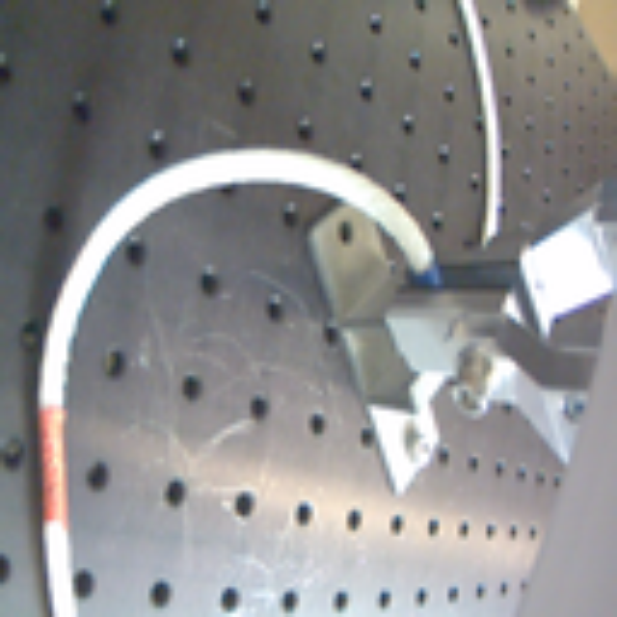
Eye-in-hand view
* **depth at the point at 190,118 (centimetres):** 15.2
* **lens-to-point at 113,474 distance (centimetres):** 13.6
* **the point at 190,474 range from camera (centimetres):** 15.0
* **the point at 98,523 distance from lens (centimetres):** 13.3
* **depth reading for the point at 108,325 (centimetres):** 13.7
